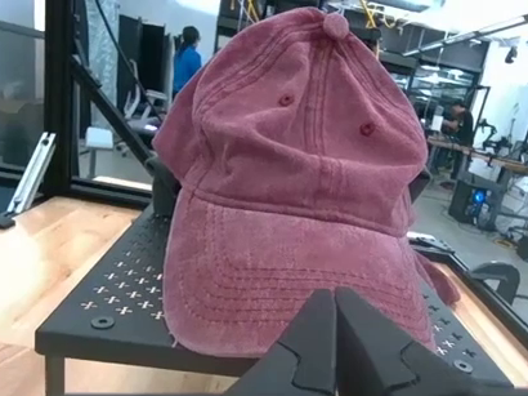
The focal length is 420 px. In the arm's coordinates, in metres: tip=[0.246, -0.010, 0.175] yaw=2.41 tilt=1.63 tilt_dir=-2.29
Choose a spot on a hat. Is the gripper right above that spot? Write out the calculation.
Hat: at (290, 143)
Going straight down, the gripper lands: below the picture
Offset right in the picture ≈ -0.019 m
Offset up in the picture ≈ 0.133 m
Picture right, in the arm's axes = (cos(yaw), sin(yaw)) = (cos(2.41), sin(2.41)) = (-0.744, 0.668)
Picture up, in the arm's axes = (-sin(yaw), cos(yaw)) = (-0.668, -0.744)
Move = offset right × picture right + offset up × picture up = -0.019 × (-0.744, 0.668) + 0.133 × (-0.668, -0.744) = (-0.075, -0.112) m
Goal = tip + move = (0.246, -0.010) + (-0.075, -0.112) = (0.171, -0.122) m
Length of the move = √((-0.075)² + (-0.112)²) = 0.135 m
Lined up (within 0.02 m)? 0.135 ≥ 0.02, so no
